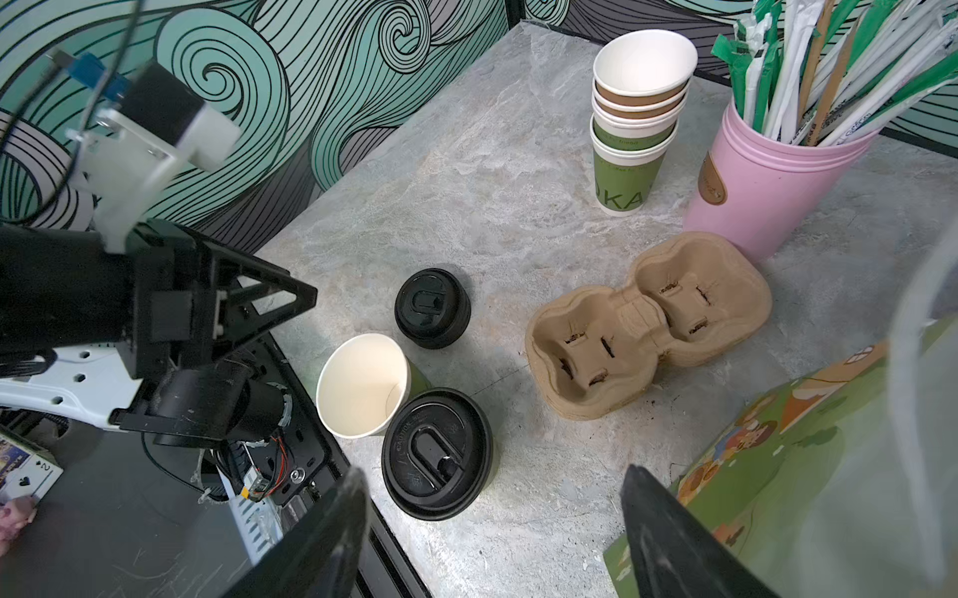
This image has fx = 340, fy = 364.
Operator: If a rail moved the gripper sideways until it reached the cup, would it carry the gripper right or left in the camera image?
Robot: left
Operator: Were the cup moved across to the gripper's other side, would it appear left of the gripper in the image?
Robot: no
